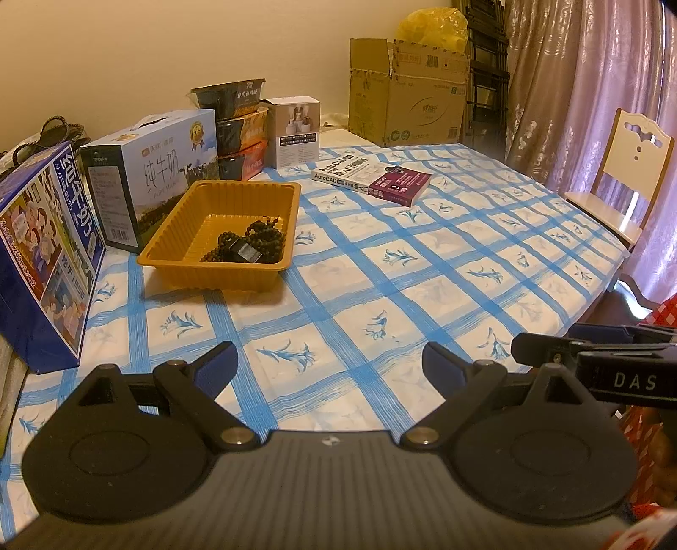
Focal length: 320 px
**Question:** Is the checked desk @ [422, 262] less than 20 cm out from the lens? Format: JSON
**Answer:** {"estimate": false}

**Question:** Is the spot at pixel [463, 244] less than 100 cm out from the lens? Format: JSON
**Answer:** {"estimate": true}

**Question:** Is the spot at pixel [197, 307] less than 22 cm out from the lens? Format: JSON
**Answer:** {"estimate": false}

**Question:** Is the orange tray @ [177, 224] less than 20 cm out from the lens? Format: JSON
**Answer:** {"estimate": false}

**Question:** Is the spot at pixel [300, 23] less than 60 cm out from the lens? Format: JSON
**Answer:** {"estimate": false}

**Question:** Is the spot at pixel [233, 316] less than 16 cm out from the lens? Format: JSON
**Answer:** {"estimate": false}

